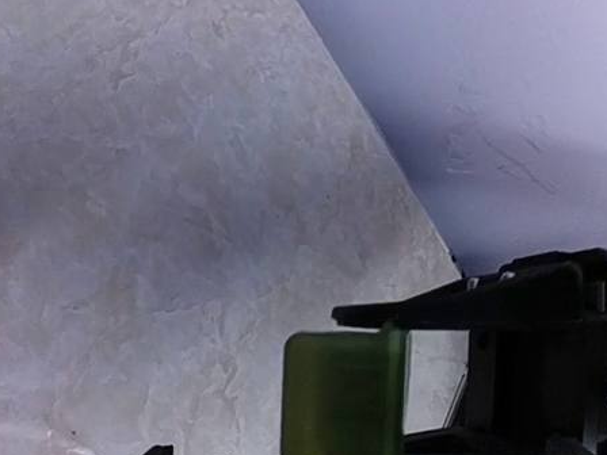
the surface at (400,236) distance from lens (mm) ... 539
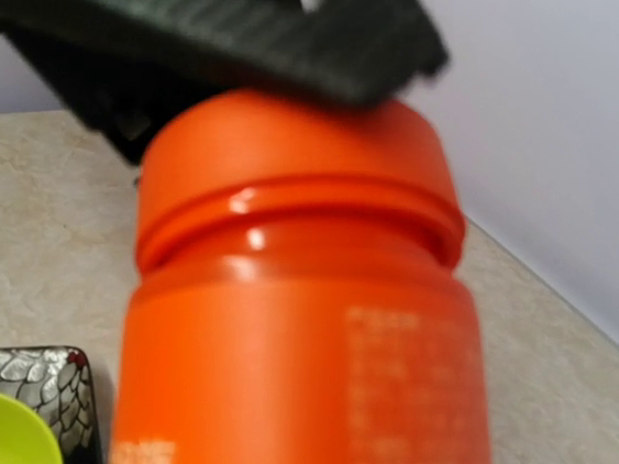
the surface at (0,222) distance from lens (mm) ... 476
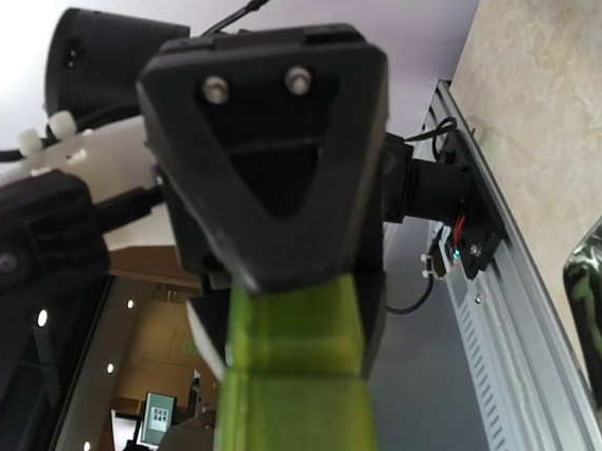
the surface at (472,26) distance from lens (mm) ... 623
